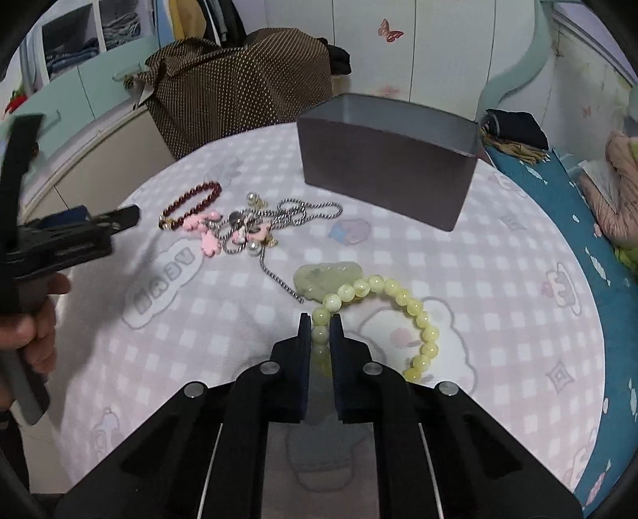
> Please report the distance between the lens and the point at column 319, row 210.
201 mm.
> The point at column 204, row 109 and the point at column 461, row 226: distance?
761 mm.
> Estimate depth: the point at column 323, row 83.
752 mm.
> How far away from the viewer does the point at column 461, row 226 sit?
177 mm.
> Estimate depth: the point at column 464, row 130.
180 mm.
